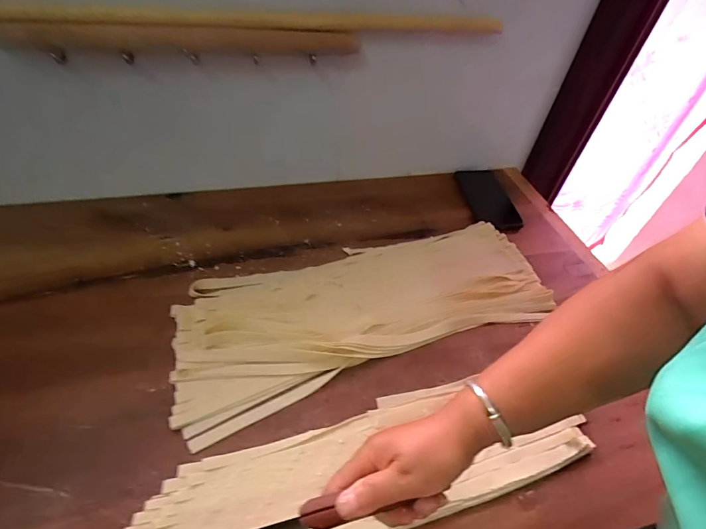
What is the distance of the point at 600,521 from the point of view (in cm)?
37.3

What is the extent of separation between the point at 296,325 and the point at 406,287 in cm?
16.5

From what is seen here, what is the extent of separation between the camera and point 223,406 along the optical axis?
425 mm

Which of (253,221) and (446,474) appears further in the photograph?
(253,221)

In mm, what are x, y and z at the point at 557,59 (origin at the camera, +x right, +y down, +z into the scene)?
(338, -339, 648)

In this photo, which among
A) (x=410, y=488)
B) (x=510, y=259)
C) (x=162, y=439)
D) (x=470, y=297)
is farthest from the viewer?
(x=510, y=259)

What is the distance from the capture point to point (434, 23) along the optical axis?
1.840ft

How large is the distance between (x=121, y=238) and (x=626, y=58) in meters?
0.871

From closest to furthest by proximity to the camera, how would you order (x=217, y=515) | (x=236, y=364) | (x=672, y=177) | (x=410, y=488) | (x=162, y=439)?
(x=410, y=488)
(x=217, y=515)
(x=162, y=439)
(x=236, y=364)
(x=672, y=177)

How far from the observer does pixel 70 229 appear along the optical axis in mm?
592

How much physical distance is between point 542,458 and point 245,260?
44.6 centimetres

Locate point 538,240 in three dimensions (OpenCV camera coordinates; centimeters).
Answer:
(31.4, -4.0, 66.2)

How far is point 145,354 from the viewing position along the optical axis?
46.3 cm

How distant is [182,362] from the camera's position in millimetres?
446

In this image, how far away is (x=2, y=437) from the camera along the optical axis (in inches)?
15.26

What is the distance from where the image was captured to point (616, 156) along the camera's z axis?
124.8 centimetres

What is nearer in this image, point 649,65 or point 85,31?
point 85,31

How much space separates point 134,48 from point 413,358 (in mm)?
526

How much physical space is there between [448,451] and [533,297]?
33.9cm

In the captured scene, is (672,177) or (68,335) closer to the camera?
(68,335)

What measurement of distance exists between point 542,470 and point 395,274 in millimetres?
290

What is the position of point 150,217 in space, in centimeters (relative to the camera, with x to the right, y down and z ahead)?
(-32.0, -7.5, 62.0)

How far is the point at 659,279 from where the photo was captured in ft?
0.932
